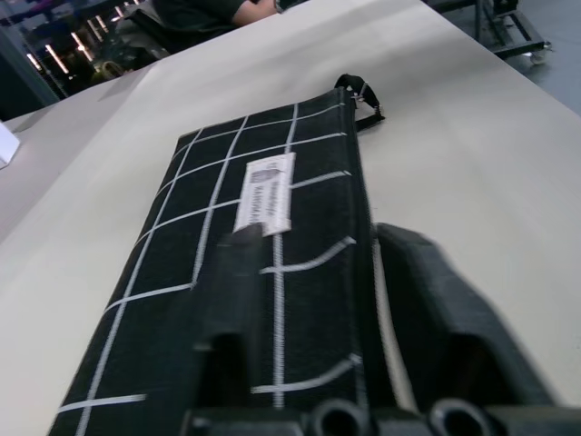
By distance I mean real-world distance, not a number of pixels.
Distance, pixel (x=332, y=284) to pixel (x=397, y=256)? Roughly is fine. Answer in a sentence. The distance of pixel (x=332, y=284) from pixel (x=397, y=256) is about 33 mm.
Distance, pixel (x=457, y=125) to pixel (x=336, y=262)? Roughly is fine. Answer in a sentence. The distance of pixel (x=457, y=125) from pixel (x=336, y=262) is about 156 mm.
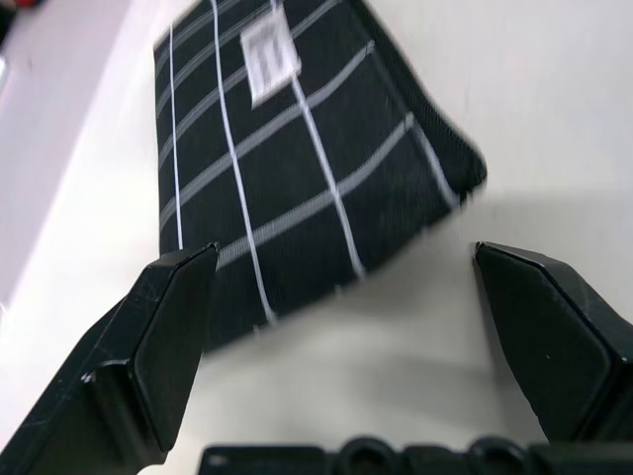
Distance, pixel (x=365, y=170) to pixel (x=476, y=172)? Roughly is fine. Answer in a sentence. The distance of pixel (x=365, y=170) from pixel (x=476, y=172) is about 29 mm.
Distance, pixel (x=49, y=224) to pixel (x=425, y=431)? Roughly is fine. Answer in a sentence. The distance of pixel (x=49, y=224) from pixel (x=425, y=431) is about 343 mm.
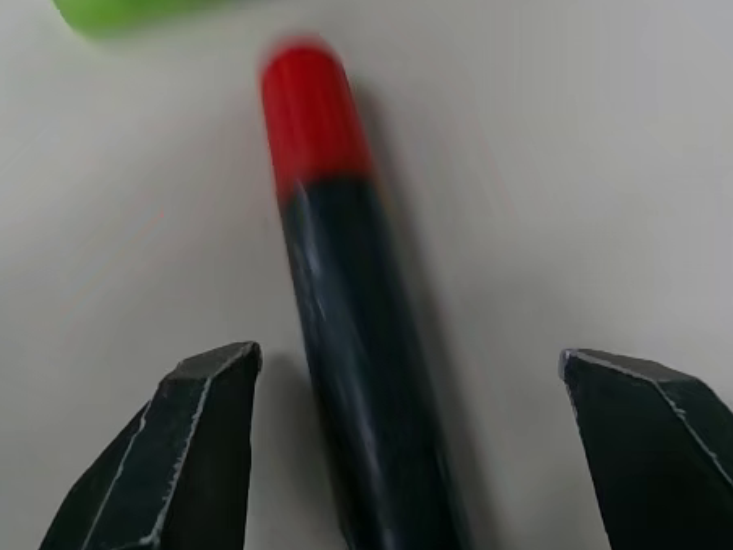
Distance, pixel (x=485, y=182) to pixel (x=250, y=219)? Roughly is fine. Answer in a sentence. The distance of pixel (x=485, y=182) from pixel (x=250, y=219) is about 49 mm.
Distance, pixel (x=271, y=378) to pixel (x=390, y=247)? Roughly is fine. Answer in a sentence. The distance of pixel (x=271, y=378) from pixel (x=390, y=247) is about 33 mm.
